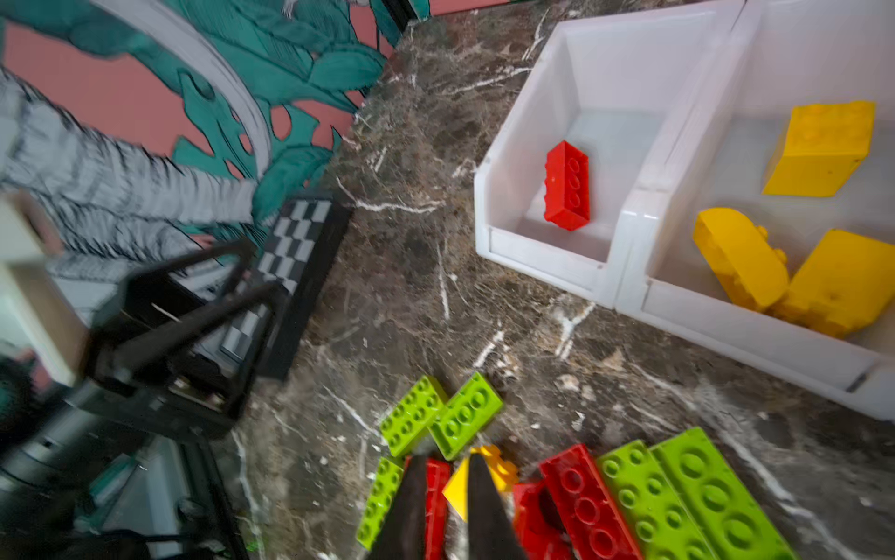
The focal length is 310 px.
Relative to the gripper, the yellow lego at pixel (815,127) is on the right.
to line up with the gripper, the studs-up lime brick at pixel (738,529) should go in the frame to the left.
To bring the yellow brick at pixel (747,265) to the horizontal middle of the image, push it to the left.
